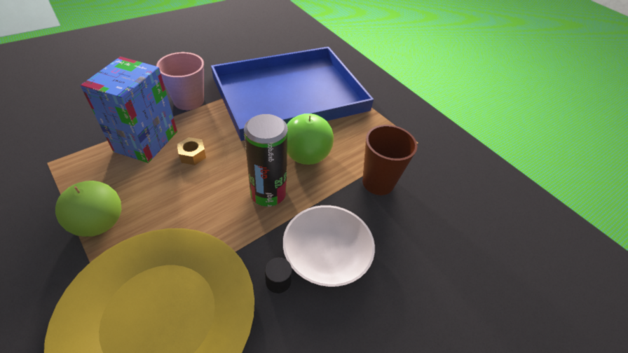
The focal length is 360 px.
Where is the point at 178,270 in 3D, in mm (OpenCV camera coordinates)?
(-167, 116, 440)

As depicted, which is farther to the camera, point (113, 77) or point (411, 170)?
point (411, 170)

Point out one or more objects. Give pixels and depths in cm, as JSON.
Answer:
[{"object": "nut", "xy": [189, 147], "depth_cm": 57.4}, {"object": "cylinder", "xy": [278, 275], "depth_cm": 41.6}, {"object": "bowl", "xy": [329, 246], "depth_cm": 47.9}, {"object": "cup", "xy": [186, 85], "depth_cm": 60.0}]

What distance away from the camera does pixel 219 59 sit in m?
0.764

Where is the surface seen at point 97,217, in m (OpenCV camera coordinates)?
(-0.262, 0.050, 0.432)

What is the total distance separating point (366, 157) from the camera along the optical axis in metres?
0.510

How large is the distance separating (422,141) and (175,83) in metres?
0.436

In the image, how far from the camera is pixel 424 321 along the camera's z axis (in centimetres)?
42.6

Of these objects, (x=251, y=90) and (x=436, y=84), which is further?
(x=436, y=84)

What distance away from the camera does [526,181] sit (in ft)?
1.942

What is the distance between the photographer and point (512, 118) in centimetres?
183.9

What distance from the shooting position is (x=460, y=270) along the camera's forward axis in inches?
18.65

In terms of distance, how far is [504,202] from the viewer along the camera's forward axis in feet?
1.829

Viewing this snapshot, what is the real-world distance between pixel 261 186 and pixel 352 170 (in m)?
0.168

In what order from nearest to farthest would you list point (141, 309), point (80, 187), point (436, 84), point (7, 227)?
1. point (141, 309)
2. point (80, 187)
3. point (7, 227)
4. point (436, 84)

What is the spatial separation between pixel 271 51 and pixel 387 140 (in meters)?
0.405

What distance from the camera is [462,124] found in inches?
69.87

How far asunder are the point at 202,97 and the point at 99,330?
41.0cm
